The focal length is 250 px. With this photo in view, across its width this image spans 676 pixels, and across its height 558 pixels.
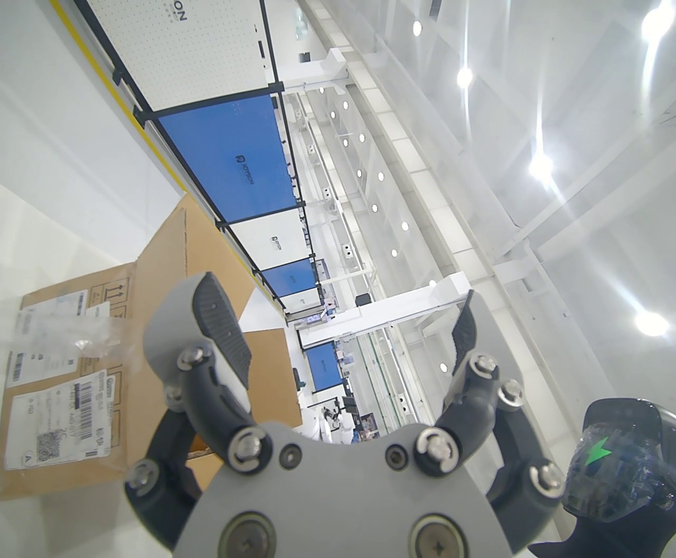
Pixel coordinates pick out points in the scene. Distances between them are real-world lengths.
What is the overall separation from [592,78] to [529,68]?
0.997 meters

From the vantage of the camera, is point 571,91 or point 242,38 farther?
point 571,91

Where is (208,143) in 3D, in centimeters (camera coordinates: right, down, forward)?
(-123.7, -122.2, 222.3)

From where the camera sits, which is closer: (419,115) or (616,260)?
(616,260)

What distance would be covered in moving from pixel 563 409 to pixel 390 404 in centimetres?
396.6

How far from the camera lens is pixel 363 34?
22.293ft

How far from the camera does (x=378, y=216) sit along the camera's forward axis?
7701mm

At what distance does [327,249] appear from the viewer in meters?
7.188

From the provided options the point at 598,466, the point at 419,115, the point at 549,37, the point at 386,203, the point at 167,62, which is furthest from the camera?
the point at 386,203

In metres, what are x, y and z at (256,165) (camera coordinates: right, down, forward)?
(-0.910, -1.167, 2.552)

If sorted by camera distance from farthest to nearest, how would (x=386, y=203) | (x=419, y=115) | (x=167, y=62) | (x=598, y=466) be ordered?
(x=386, y=203) → (x=419, y=115) → (x=167, y=62) → (x=598, y=466)

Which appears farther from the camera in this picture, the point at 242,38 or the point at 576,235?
the point at 576,235

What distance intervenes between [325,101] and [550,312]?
8726mm

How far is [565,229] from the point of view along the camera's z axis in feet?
12.793

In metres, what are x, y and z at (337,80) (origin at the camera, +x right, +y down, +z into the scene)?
(-0.237, -5.618, 6.949)

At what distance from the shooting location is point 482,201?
16.358ft

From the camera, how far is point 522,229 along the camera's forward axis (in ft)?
14.587

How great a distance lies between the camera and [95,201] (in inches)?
49.23

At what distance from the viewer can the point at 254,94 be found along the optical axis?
197.4 centimetres

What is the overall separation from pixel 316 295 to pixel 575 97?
539.0 cm

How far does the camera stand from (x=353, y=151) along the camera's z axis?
315.64 inches

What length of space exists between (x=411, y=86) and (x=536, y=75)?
116.78 inches

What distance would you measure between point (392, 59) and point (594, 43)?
4.613 meters
